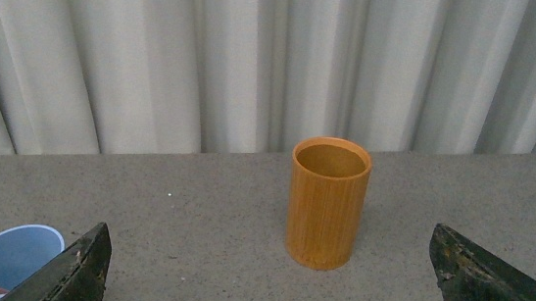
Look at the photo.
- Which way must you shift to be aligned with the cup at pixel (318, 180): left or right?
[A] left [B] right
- B
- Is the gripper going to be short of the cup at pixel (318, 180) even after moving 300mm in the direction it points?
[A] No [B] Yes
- A
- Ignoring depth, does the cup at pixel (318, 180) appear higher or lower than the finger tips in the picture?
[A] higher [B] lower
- A
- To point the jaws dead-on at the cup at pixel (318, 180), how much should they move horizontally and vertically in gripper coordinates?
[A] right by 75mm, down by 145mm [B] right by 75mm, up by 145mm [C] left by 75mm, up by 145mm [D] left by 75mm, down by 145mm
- A
